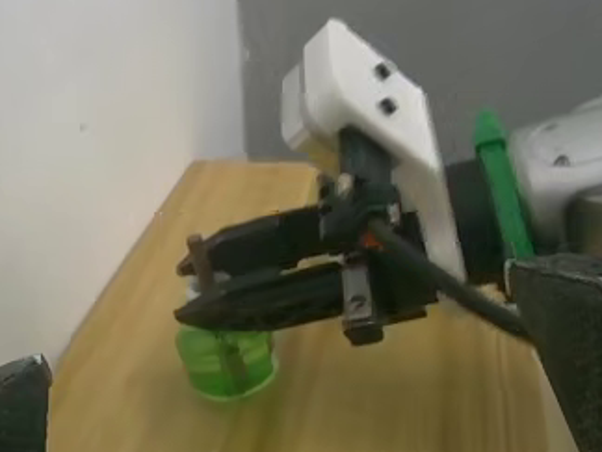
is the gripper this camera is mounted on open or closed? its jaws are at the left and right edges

Open, jaws wide apart

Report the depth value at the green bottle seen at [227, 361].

approximately 31.8 cm

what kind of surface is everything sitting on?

A light wood-grain tabletop set against plain walls.

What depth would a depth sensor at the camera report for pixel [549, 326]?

approximately 10.1 cm

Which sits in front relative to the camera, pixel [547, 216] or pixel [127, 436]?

pixel [547, 216]

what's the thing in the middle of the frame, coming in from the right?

Another robot arm's gripper, black and white

